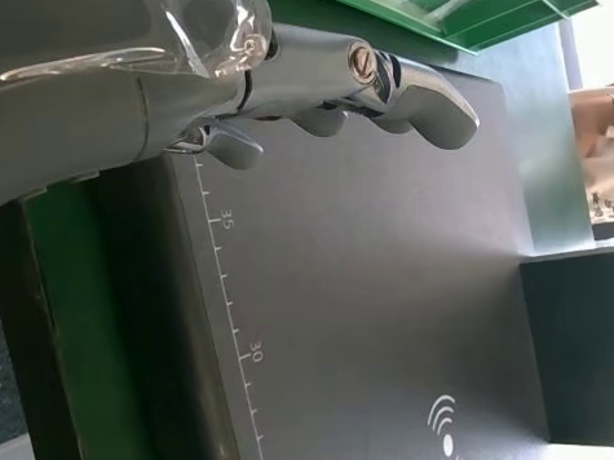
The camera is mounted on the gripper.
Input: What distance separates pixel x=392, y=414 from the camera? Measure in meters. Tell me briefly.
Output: I'd say 0.262 m.
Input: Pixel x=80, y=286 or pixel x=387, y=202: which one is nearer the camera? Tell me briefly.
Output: Pixel x=80, y=286 is the nearer one.
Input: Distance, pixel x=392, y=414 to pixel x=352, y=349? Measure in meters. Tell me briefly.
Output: That's roughly 0.043 m.
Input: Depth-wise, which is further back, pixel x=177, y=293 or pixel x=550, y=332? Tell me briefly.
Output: Pixel x=550, y=332.
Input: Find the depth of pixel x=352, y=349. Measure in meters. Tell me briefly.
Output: Depth: 0.247 m.
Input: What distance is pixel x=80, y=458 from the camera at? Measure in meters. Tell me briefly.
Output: Looks like 0.181 m.
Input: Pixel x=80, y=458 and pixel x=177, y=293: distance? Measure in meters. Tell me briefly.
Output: approx 0.062 m
